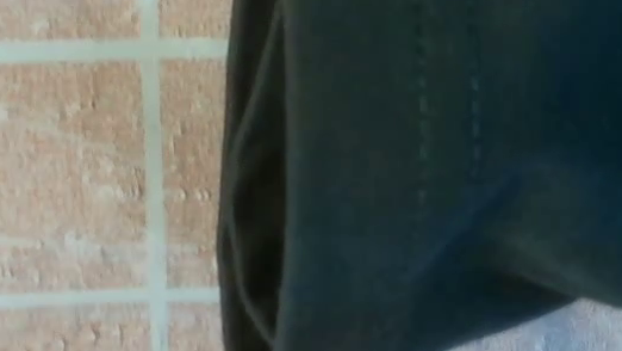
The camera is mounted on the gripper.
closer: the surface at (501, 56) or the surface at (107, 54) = surface at (501, 56)
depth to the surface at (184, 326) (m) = 0.193
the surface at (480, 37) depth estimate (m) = 0.143
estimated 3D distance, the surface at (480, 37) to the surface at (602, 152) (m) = 0.027
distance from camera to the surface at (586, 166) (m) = 0.154
